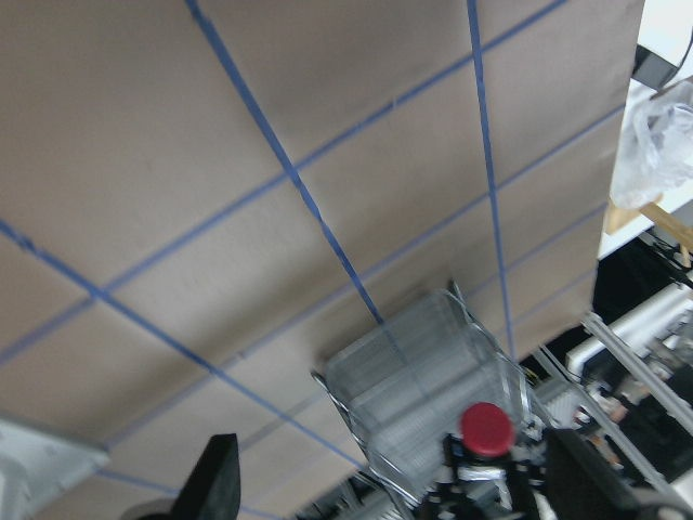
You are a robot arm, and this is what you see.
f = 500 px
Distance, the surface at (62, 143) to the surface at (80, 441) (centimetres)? ~45.4 centimetres
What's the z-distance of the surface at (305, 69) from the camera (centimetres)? ~46.3 centimetres
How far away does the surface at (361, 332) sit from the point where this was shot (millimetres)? ~833 millimetres
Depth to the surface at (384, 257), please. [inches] ~28.4 inches
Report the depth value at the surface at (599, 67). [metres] ~0.649 metres
